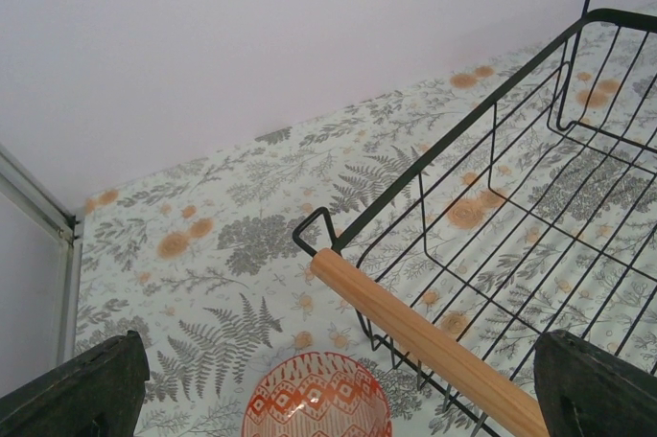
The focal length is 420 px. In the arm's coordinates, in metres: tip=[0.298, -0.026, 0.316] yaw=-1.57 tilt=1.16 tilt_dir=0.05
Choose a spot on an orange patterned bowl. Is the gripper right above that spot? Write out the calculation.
Orange patterned bowl: at (317, 398)
Spot straight below the gripper: below the picture
Error right in the picture ~ -0.058 m
Error up in the picture ~ 0.077 m
Picture right, in the arm's axes = (cos(yaw), sin(yaw)) = (cos(-1.57), sin(-1.57)) = (0.001, -1.000)
Picture up, in the arm's axes = (-sin(yaw), cos(yaw)) = (1.000, 0.001)
Move = error right * picture right + error up * picture up = -0.058 * (0.001, -1.000) + 0.077 * (1.000, 0.001) = (0.077, 0.058) m
Goal = tip + move = (0.298, -0.026) + (0.077, 0.058) = (0.375, 0.032) m
Length of the move = sqrt(0.077**2 + 0.058**2) = 0.096 m
Lined up (within 0.02 m)? 0.096 >= 0.02, so no
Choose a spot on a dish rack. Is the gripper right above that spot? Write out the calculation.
Dish rack: at (529, 235)
Spot straight below the gripper: below the picture
Error right in the picture ~ 0.176 m
Error up in the picture ~ 0.240 m
Picture right, in the arm's axes = (cos(yaw), sin(yaw)) = (cos(-1.57), sin(-1.57)) = (0.001, -1.000)
Picture up, in the arm's axes = (-sin(yaw), cos(yaw)) = (1.000, 0.001)
Move = error right * picture right + error up * picture up = 0.176 * (0.001, -1.000) + 0.240 * (1.000, 0.001) = (0.240, -0.176) m
Goal = tip + move = (0.298, -0.026) + (0.240, -0.176) = (0.538, -0.202) m
Length of the move = sqrt(0.240**2 + (-0.176)**2) = 0.298 m
Lined up (within 0.02 m)? 0.298 >= 0.02, so no
